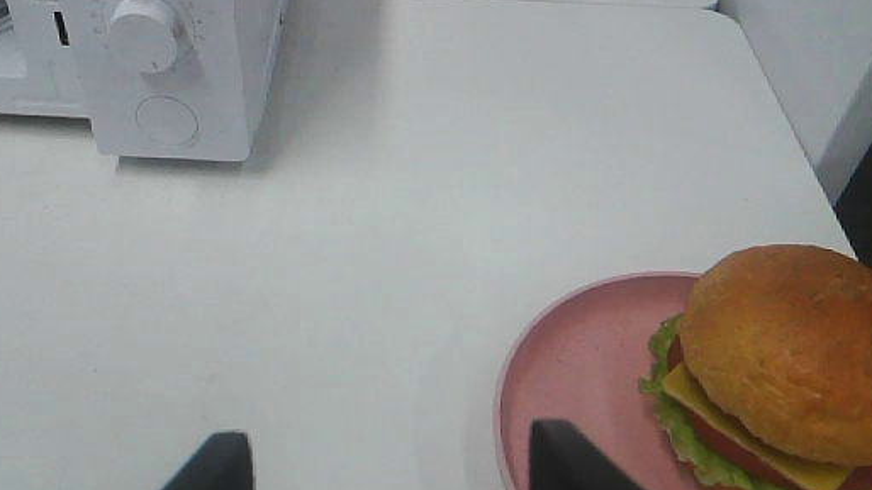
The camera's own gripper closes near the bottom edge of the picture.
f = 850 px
Query: For the next grasp on the round pink plate at (586, 378), shift left or shift right?
Result: Right
Query: Hey, is the burger at (798, 378) within 40 centimeters of your fingertips right now? Return a boolean.
Result: True
